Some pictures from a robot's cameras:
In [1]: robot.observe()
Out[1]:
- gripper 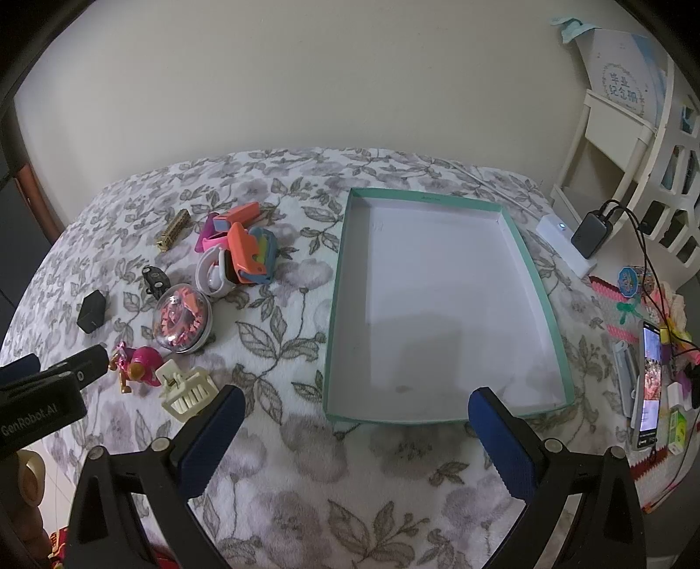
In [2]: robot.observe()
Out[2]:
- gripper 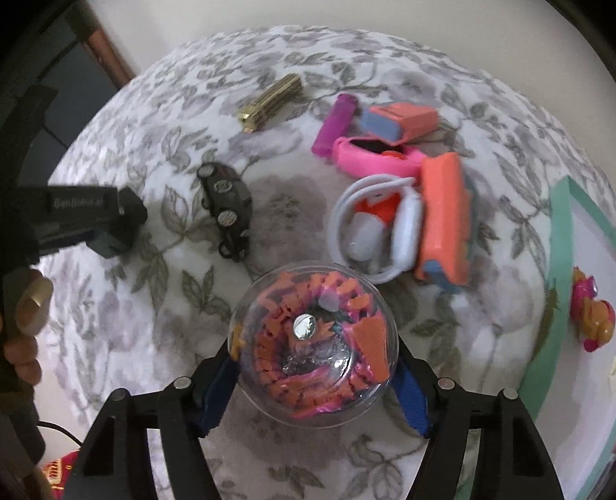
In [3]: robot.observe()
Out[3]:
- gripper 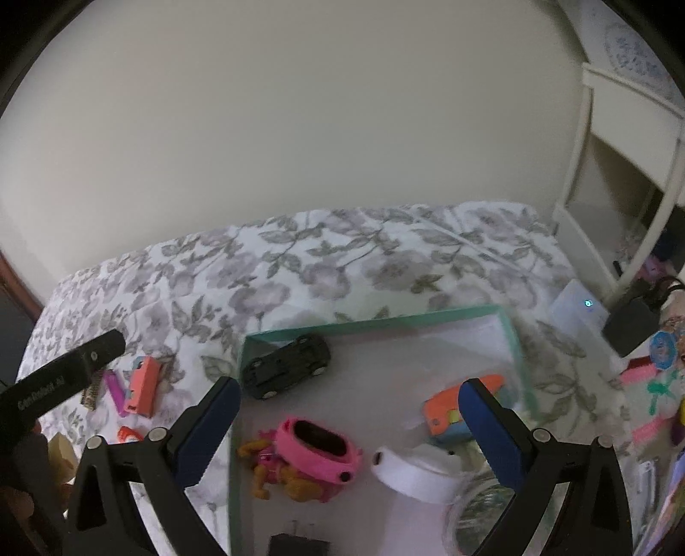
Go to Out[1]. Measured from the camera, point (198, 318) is 0.23 m away.
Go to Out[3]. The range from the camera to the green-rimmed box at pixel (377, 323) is 0.21 m.
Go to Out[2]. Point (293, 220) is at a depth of 0.14 m.
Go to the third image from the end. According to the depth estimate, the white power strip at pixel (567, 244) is 0.30 m from the camera.
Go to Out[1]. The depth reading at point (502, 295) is 0.27 m.
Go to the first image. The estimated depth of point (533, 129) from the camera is 0.38 m.
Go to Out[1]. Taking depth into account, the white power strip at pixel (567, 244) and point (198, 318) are 0.49 m apart.
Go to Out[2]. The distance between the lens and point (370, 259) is 0.12 m.
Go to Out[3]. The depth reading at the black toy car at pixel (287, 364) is 0.20 m.
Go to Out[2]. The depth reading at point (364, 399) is 0.08 m.
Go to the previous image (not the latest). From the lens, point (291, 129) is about 0.18 m away.
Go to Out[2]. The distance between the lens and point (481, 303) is 0.11 m.
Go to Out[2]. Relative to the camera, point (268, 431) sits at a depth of 0.10 m.
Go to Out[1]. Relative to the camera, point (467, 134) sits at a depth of 0.43 m.
